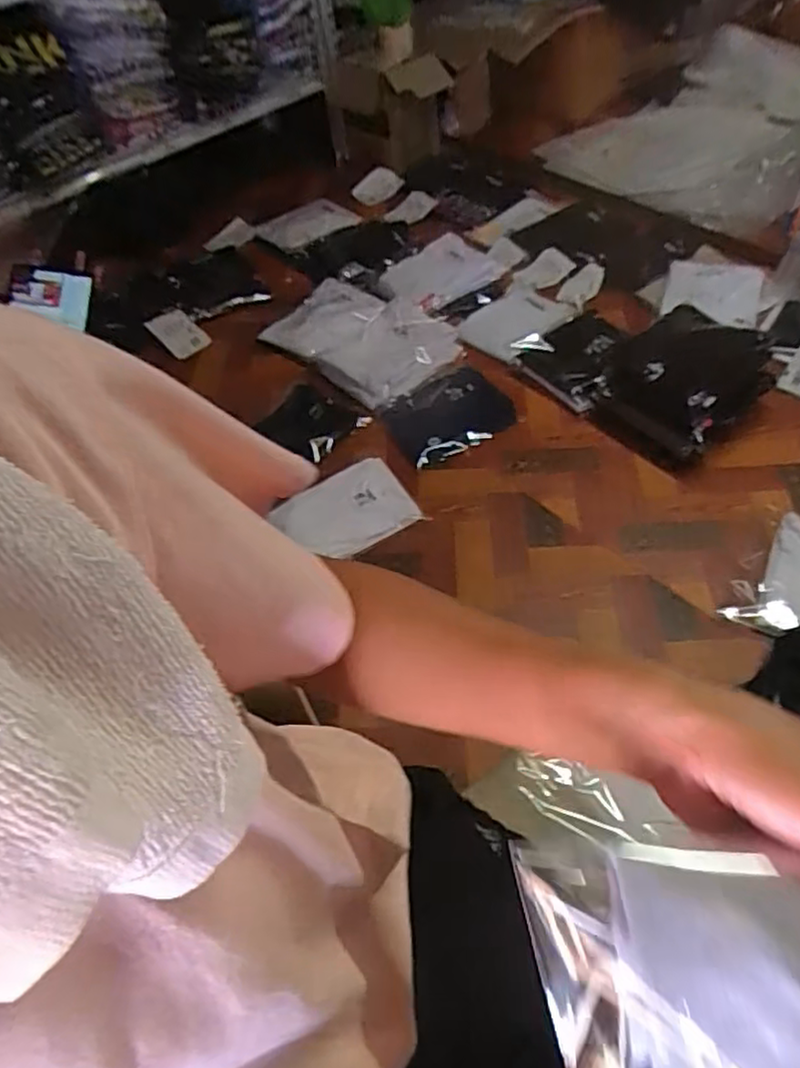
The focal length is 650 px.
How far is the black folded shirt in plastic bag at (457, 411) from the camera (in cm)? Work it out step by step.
Opposite edges: (396, 447), (505, 393)
Actual span ~ 28.2 cm
Apparent span = sqrt((505 - 396)**2 + (447 - 393)**2) = 122 px
Depth = focal length * actual span / apparent span = 650 * 28.2 / 122 = 150.2 cm
